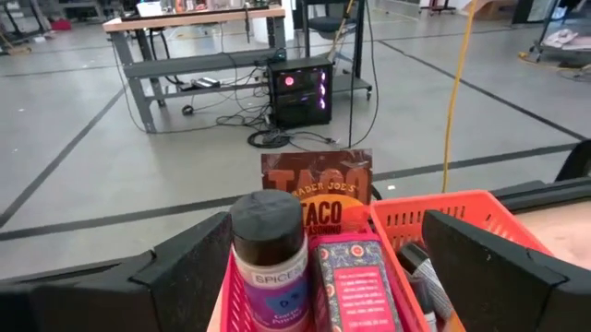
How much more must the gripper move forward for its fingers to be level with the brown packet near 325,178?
100 mm

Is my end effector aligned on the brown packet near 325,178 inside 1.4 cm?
no

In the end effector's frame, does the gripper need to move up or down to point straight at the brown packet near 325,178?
down

